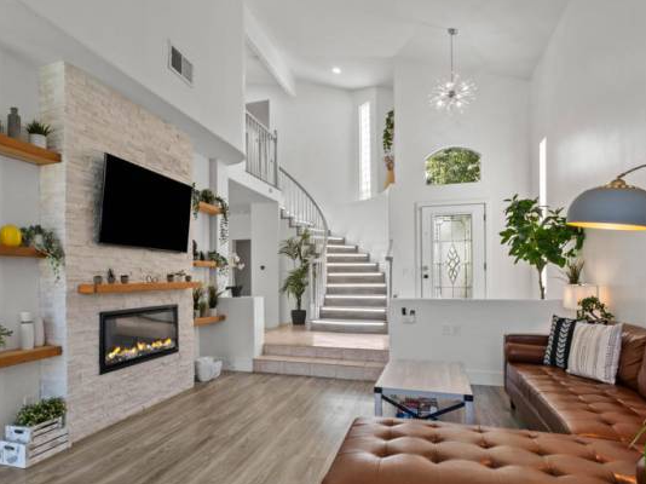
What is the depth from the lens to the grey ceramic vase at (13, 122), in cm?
341.2
